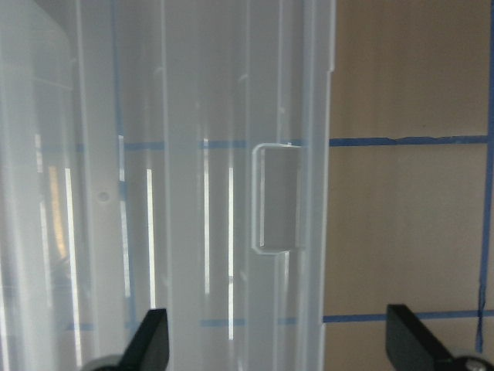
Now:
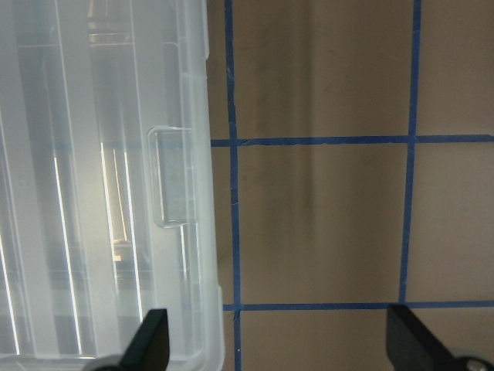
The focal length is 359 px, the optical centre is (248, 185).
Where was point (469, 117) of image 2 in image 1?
[366, 119]
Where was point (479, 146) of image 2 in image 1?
[378, 150]
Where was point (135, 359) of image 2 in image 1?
on the gripper
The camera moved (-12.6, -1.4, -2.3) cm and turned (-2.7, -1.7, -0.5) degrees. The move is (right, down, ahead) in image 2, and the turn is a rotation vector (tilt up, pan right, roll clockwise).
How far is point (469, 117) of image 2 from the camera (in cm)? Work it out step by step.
Match in image 1: (366, 119)
Lens distortion: small
Corrected for the turn = (366, 119) rotated by (2.7, 1.7, 0.5) degrees = (380, 102)
Parallax in x = 380 − 469 = -89 px
Pixels from centre = 380 − 248 = 132 px
Depth = (focal length × move right − pixels from centre × move ahead) ÷ parallax = (359 × (-12.6) − 132 × (-2.3)) ÷ (-89) = (-4523.4 − (-303.6)) ÷ (-89) = -4219.8 ÷ (-89) = 47.4 cm
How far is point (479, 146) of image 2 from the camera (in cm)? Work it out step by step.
Match in image 1: (378, 150)
Lens distortion: small
Corrected for the turn = (378, 150) rotated by (2.7, 1.7, 0.5) degrees = (391, 134)
Parallax in x = 391 − 479 = -88 px
Pixels from centre = 391 − 248 = 143 px
Depth = (focal length × move right − pixels from centre × move ahead) ÷ parallax = (359 × (-12.6) − 143 × (-2.3)) ÷ (-88) = (-4523.4 − (-328.9)) ÷ (-88) = -4194.5 ÷ (-88) = 47.7 cm
